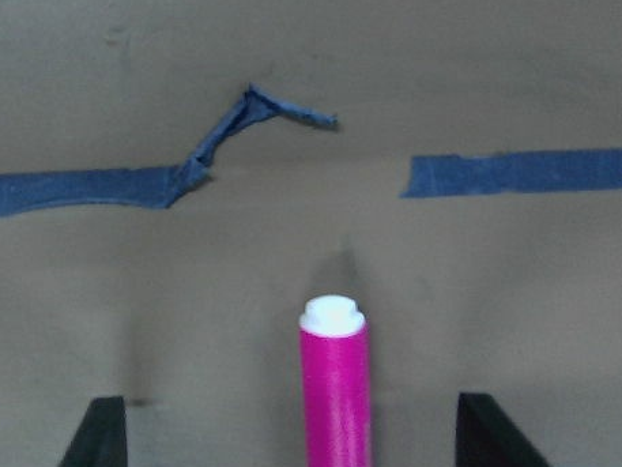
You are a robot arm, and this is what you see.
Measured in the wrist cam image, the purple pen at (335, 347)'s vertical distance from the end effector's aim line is 24 millimetres up.
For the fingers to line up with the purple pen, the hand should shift 10 millimetres right.
